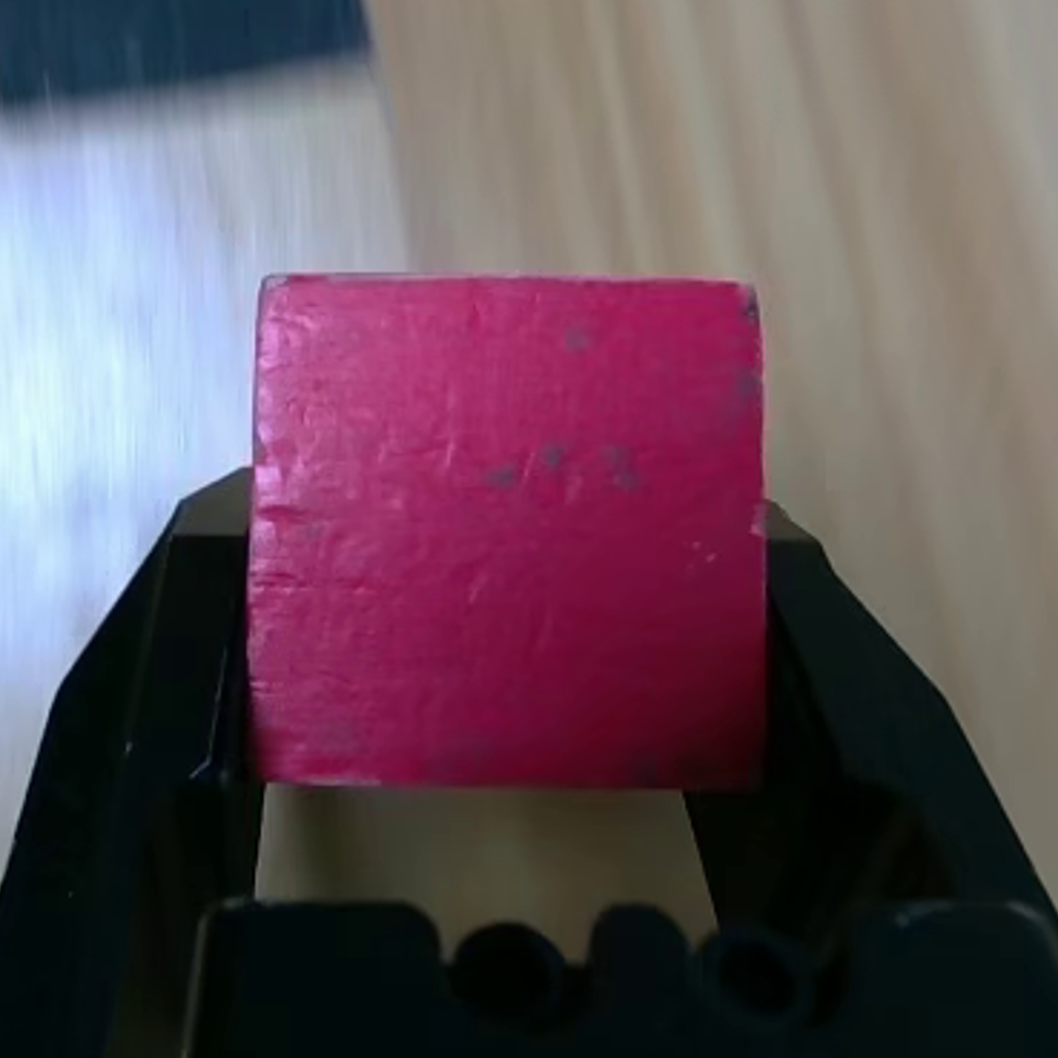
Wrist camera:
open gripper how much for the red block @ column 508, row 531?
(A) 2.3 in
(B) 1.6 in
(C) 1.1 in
B

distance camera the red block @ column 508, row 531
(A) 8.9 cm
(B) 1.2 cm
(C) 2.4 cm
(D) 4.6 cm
A

